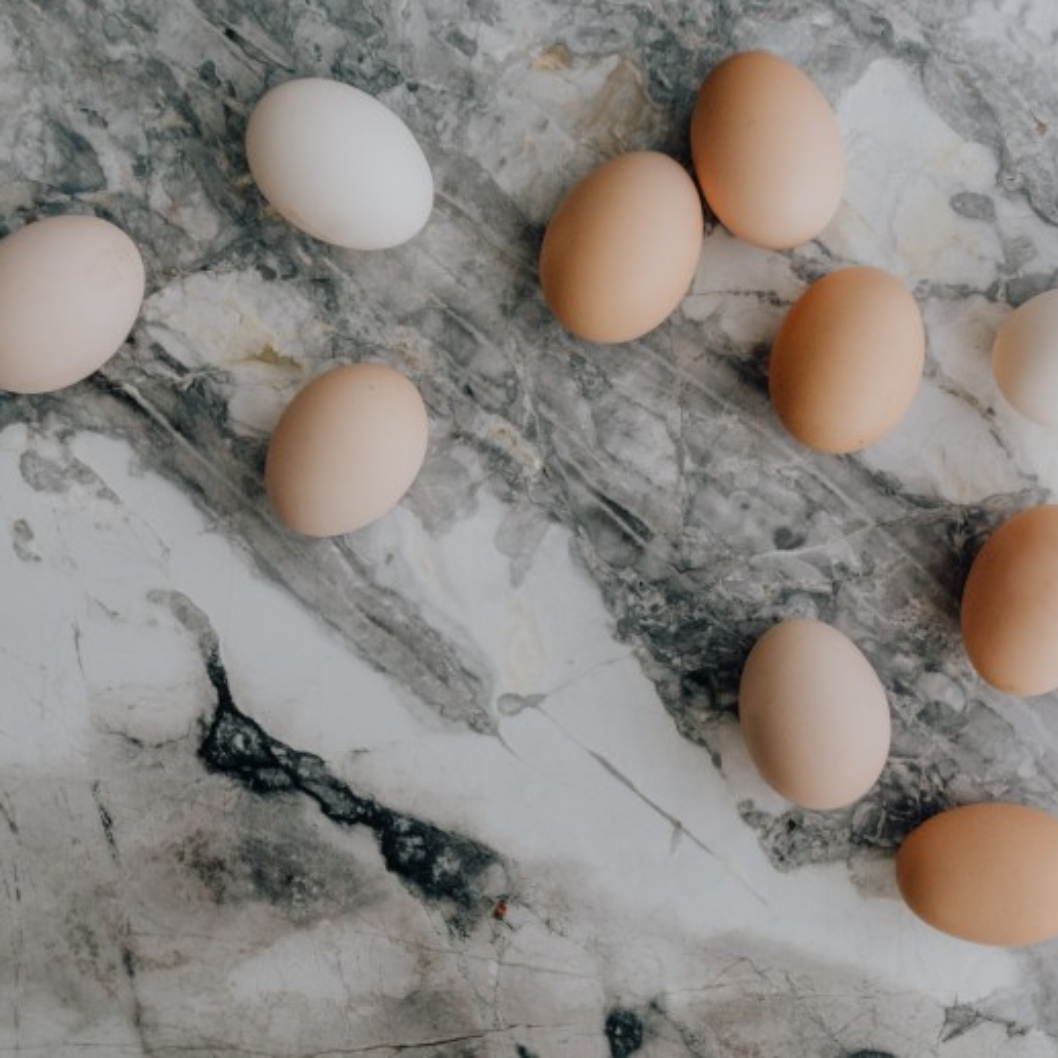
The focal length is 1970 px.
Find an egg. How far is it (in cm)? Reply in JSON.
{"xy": [767, 150], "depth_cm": 56.6}
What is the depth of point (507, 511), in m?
0.60
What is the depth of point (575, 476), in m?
0.60
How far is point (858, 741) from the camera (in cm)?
57.3
